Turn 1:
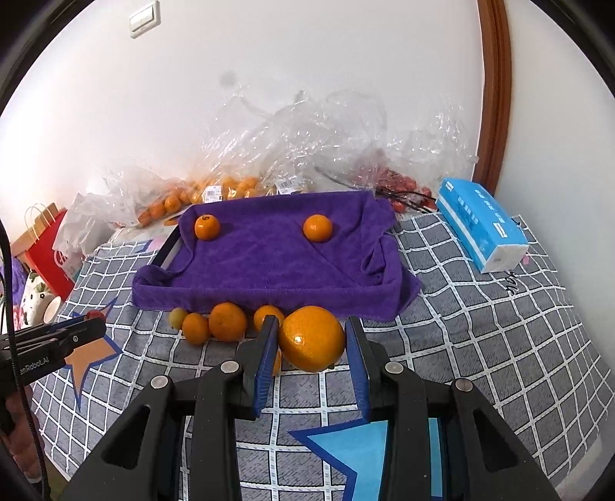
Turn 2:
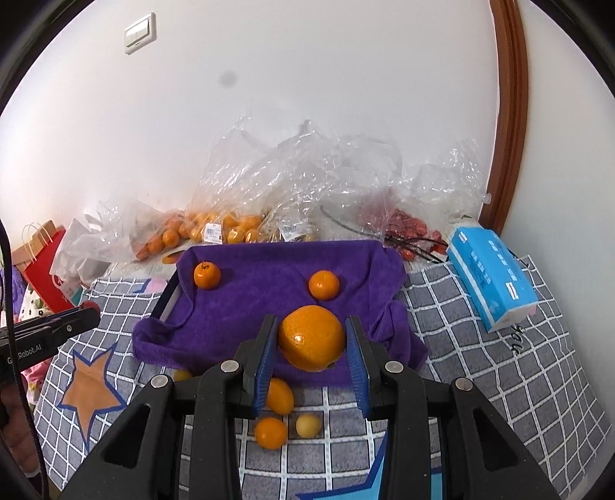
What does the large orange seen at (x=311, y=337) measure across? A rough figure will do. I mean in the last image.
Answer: around 0.03 m
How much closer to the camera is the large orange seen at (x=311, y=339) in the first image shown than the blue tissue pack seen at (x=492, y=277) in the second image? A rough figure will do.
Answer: 0.13 m
